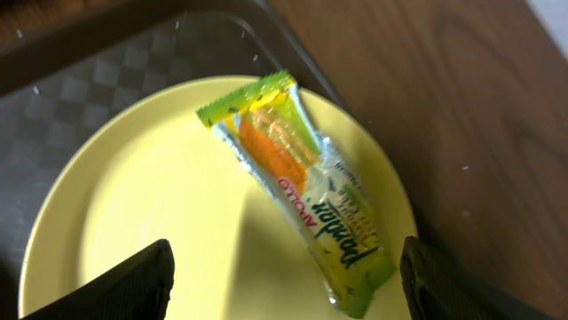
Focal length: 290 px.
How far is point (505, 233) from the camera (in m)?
0.208
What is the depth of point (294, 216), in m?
0.151
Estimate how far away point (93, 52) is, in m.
0.154
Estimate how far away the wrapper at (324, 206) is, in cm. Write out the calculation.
True span ≈ 13.2 cm
Edges: (240, 89), (380, 284)
Span in the image = √((380 − 240)² + (284 − 89)²) = 240 px
Depth = focal length × true span ÷ span in the image = 290 × 13.2 ÷ 240 = 15.9 cm
